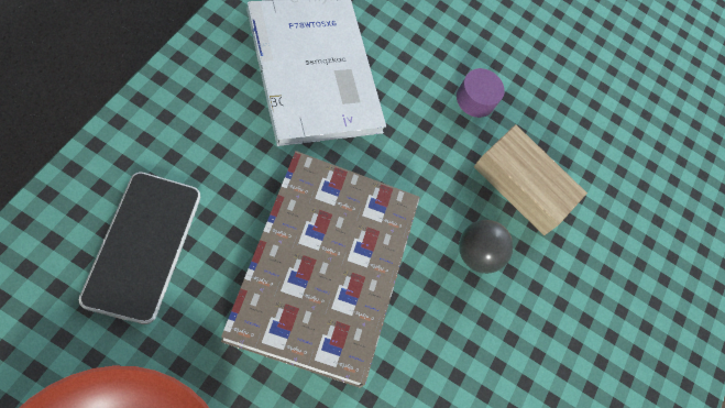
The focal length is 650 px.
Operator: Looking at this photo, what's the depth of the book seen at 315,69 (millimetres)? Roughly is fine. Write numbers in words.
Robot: Seven hundred twenty-eight millimetres
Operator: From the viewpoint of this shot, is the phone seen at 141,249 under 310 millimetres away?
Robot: No
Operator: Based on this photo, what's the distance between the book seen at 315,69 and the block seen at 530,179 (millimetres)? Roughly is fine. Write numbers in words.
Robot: Two hundred sixty-nine millimetres
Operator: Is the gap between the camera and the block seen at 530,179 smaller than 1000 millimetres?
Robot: Yes
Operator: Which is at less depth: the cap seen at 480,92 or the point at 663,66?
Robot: The cap seen at 480,92
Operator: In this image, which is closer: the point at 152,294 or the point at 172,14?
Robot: The point at 152,294
